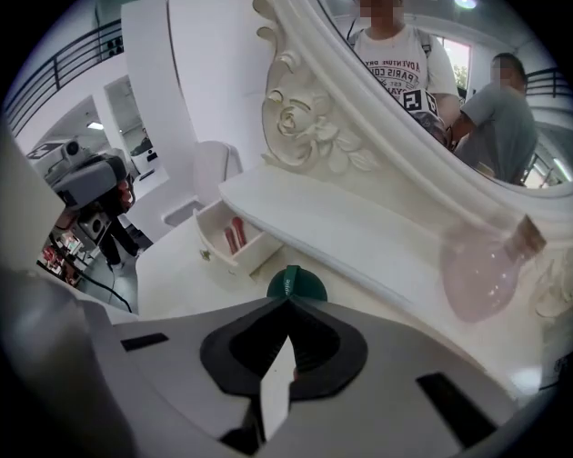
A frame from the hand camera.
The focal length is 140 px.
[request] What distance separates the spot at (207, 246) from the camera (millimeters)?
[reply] 180
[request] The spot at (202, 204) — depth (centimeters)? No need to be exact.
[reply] 84
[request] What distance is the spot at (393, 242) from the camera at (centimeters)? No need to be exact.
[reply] 14
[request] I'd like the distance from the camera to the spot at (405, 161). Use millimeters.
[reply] 111
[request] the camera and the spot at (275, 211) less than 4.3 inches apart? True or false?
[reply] false
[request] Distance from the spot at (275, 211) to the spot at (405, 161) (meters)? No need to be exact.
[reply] 0.17
